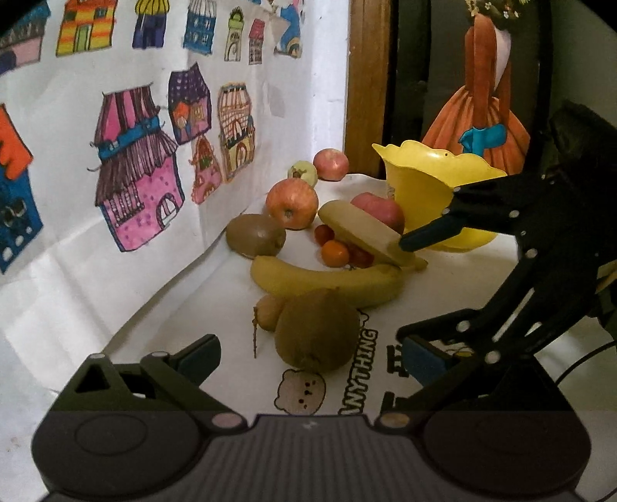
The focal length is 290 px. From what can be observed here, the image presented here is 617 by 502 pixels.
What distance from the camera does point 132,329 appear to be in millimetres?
189

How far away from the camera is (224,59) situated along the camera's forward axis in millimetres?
216

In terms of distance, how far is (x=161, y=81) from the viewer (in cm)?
15.4

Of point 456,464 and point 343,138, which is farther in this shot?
point 343,138

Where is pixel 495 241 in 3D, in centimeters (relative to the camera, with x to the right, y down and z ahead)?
(28.3, -4.1, 37.2)

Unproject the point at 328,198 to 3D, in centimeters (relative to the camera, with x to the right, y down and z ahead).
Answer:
(2.9, -11.5, 46.2)

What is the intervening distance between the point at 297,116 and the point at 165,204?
1.145 ft

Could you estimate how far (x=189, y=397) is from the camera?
7.0cm

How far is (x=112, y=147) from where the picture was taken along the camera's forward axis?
13.8 cm

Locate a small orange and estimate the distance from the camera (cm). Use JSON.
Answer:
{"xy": [334, 253], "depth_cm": 29.4}

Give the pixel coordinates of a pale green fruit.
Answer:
(304, 173)

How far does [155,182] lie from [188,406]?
17.5 centimetres

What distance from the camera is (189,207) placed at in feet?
0.730

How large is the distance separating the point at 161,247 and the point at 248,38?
250 millimetres

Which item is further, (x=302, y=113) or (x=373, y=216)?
(x=302, y=113)

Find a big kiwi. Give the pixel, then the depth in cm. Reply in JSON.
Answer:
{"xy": [316, 332], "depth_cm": 17.5}

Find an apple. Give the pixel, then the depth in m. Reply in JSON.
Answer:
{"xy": [331, 165], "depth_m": 0.506}

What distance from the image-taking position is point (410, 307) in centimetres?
25.7

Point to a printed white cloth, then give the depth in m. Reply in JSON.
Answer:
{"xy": [231, 294], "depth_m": 0.261}

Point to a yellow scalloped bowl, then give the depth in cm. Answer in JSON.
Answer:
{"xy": [436, 182], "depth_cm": 26.8}

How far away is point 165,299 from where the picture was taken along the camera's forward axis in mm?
224

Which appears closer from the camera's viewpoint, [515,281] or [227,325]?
[515,281]

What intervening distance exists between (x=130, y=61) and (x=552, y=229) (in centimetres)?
29.3
